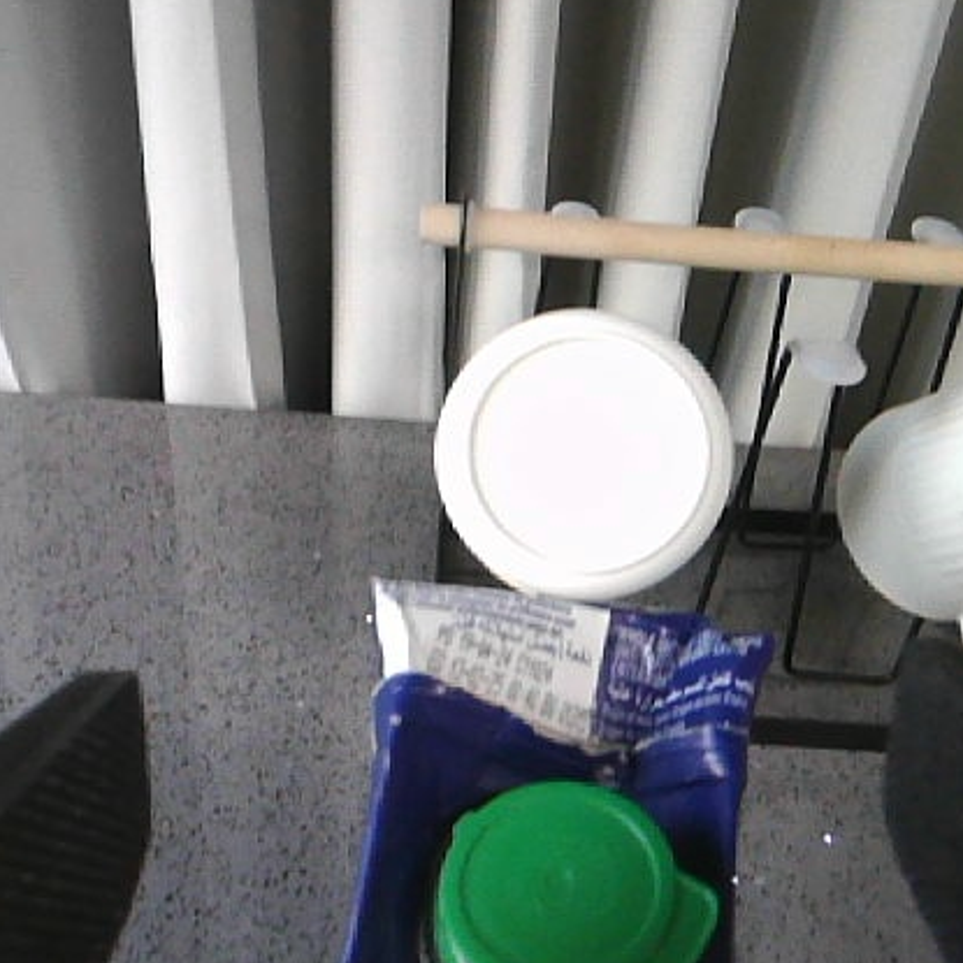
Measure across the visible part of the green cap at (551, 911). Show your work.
Physical size ≈ 3.5 cm
Endpoints: (438, 885), (707, 949)
Apparent size = sqrt((707 - 438)^2 + (949 - 885)^2) = 277 px
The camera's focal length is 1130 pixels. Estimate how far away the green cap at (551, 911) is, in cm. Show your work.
Distance = focal length * physical size / apparent size = 1130 * 3.5 / 277 = 14.3 cm
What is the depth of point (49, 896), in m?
0.079
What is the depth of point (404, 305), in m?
0.534
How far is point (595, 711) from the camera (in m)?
0.173
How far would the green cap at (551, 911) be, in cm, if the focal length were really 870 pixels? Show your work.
Distance = focal length * physical size / apparent size = 870 * 3.5 / 277 = 11.0 cm
